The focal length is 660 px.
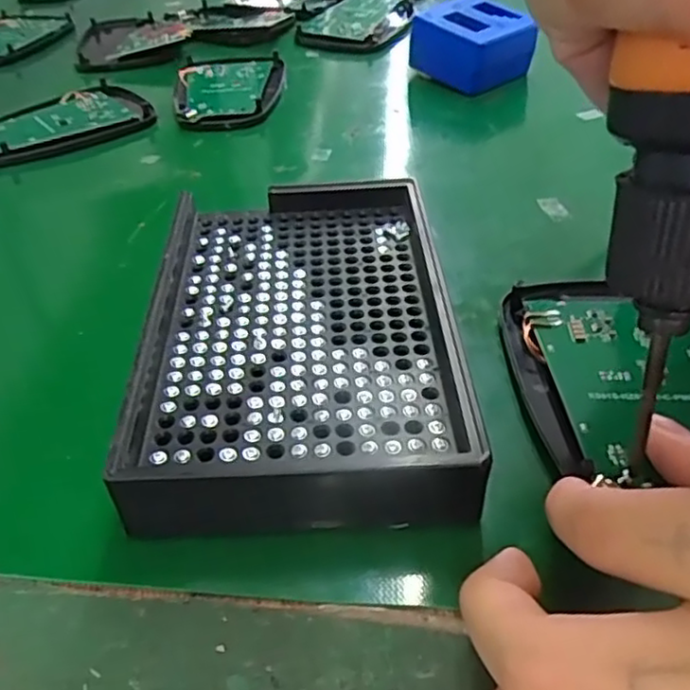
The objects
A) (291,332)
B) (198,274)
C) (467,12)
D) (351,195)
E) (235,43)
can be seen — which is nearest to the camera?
(291,332)

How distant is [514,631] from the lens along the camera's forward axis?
0.382 ft

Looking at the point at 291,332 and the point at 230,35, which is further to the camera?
the point at 230,35

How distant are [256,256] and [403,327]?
0.06m

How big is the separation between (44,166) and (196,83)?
104 mm

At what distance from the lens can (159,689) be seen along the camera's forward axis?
137mm

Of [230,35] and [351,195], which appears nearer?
[351,195]

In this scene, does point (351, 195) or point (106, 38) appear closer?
point (351, 195)

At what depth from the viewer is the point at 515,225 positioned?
0.27 meters

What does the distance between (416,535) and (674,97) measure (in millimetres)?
109

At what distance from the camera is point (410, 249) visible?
23.3cm

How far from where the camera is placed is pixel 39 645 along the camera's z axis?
144 millimetres

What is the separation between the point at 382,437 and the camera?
17.0cm

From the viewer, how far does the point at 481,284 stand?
24.3 cm

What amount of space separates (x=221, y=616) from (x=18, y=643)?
46 millimetres

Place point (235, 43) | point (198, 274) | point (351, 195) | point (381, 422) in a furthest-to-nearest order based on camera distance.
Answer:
point (235, 43)
point (351, 195)
point (198, 274)
point (381, 422)

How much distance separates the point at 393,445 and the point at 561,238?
13.9cm

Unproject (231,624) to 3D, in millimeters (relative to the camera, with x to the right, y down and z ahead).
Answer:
(-26, 63, 148)

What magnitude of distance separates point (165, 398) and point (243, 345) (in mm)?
29

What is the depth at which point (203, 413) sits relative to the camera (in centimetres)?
17.8

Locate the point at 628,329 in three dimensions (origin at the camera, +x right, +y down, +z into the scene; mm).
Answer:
(88, -5, 210)

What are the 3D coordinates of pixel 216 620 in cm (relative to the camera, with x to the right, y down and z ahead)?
(-2.9, 6.3, 14.8)

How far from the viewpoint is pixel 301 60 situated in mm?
434
